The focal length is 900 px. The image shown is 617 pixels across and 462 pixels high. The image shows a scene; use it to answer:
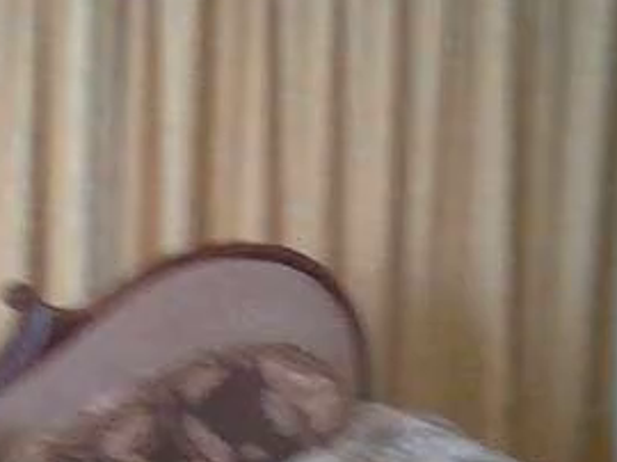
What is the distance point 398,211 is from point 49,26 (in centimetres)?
115.3

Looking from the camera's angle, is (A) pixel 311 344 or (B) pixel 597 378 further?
(B) pixel 597 378

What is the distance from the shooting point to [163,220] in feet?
8.512

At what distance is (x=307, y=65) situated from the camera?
2.728 meters

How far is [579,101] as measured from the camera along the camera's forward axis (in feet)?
9.625

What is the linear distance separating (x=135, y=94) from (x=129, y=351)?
92.5 cm

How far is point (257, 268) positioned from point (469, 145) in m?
1.031

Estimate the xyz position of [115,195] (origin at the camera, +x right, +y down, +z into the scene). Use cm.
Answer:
(-55.8, -10.5, 255.9)

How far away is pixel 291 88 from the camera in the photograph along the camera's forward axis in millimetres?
2715

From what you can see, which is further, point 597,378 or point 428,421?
point 597,378

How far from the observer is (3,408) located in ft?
6.245

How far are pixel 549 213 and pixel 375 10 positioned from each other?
813mm

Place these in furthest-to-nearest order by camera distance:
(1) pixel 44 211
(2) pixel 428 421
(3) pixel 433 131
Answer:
(3) pixel 433 131
(1) pixel 44 211
(2) pixel 428 421

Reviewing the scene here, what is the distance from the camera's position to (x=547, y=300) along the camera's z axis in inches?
114.23

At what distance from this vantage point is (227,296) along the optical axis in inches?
79.95

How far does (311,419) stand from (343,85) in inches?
48.97

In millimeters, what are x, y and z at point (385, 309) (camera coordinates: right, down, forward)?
(220, 239, 2750)

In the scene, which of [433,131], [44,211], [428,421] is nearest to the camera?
[428,421]

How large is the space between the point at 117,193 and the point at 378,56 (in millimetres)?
871

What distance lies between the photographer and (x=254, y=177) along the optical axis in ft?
8.790

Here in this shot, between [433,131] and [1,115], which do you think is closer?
[1,115]

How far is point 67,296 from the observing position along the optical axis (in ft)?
8.051

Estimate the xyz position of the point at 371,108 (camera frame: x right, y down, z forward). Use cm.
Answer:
(17.3, -35.6, 276.3)
